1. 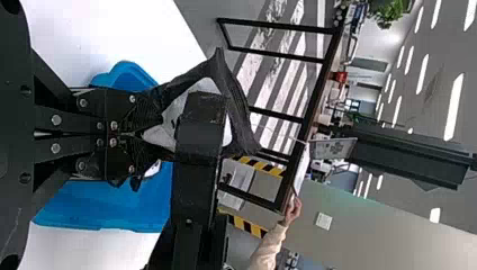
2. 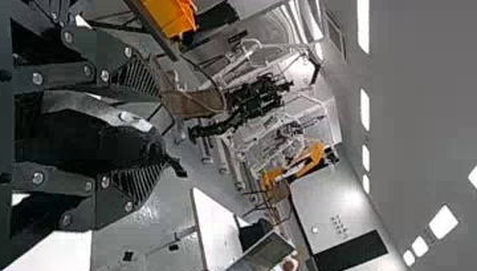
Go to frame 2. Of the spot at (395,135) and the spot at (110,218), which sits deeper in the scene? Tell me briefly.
My answer is the spot at (395,135).

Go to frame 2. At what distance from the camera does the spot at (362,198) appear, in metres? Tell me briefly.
Its depth is about 8.04 m.

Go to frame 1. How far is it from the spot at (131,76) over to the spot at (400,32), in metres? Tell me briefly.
Roughly 9.95 m.

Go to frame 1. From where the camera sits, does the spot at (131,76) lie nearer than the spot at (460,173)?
yes

